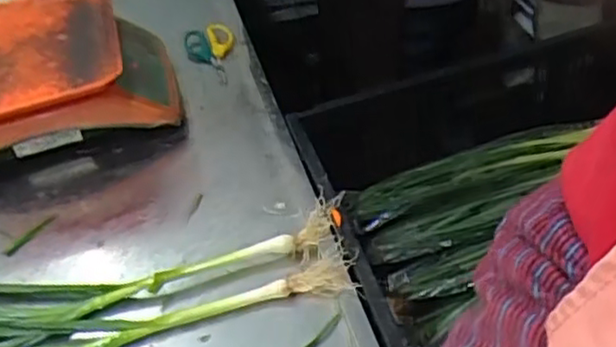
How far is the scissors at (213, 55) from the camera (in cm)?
104.9
